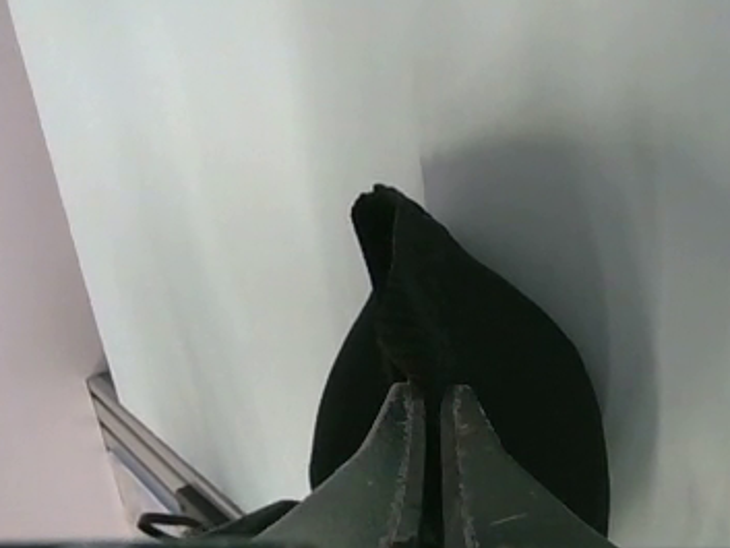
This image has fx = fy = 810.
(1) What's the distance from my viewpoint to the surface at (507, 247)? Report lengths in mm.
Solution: 233
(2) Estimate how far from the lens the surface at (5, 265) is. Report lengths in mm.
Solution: 679
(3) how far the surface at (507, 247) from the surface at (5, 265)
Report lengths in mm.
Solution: 557
